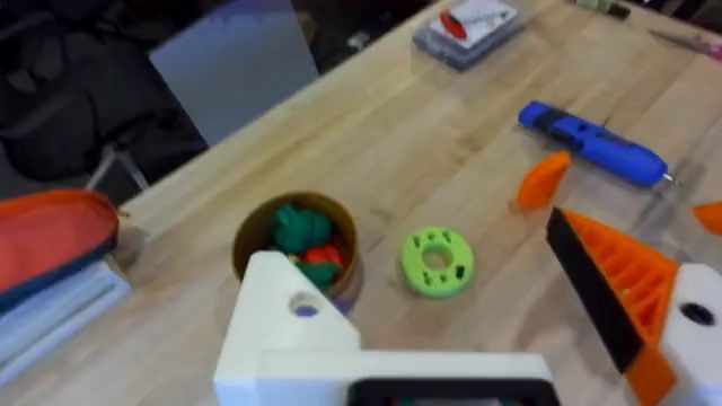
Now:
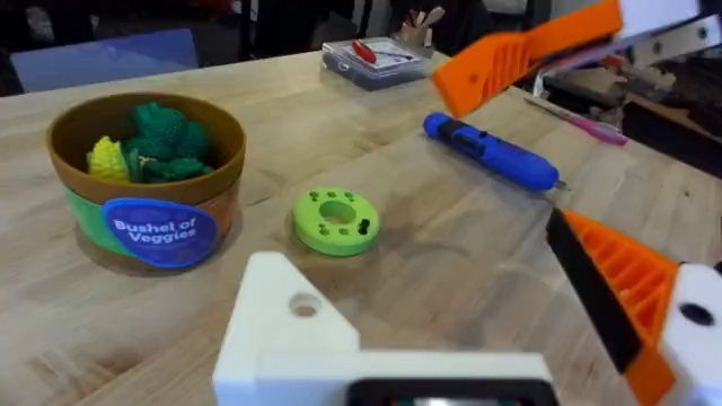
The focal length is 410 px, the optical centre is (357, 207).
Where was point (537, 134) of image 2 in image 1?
[656, 90]
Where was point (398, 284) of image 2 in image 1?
[492, 318]
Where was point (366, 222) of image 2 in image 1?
[461, 269]
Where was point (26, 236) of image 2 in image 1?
[229, 304]
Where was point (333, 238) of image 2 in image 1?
[435, 285]
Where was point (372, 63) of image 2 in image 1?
[463, 40]
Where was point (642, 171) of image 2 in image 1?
out of view
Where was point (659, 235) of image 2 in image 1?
out of view
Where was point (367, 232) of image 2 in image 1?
[463, 276]
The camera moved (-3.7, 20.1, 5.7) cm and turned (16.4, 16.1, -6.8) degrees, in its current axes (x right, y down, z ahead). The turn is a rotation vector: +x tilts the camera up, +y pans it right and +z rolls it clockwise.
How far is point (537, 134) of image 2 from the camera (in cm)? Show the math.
In image 1: (656, 90)
Lens distortion: small
Corrected for the turn = (656, 90) rotated by (-16.4, -16.1, 6.8) degrees = (504, 242)
Disparity in y = 242 - 134 = 108 px
Pixels from centre = 242 - 207 = 35 px
Depth = (focal length × move down - pixels from centre × move ahead) / disparity = (410 × 20.1 - 35 × 5.7) / 108 = (8241 - 199.5) / 108 = 8041.5 / 108 = 74.5 cm
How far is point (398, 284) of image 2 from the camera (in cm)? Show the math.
In image 1: (492, 318)
Lens distortion: small
Corrected for the turn = (492, 318) rotated by (-16.4, -16.1, 6.8) degrees = (359, 460)
Disparity in y = 460 - 284 = 176 px
Pixels from centre = 460 - 207 = 253 px
Depth = (focal length × move down - pixels from centre × move ahead) / disparity = (410 × 20.1 - 253 × 5.7) / 176 = (8241 - 1442.1) / 176 = 6798.9 / 176 = 38.6 cm
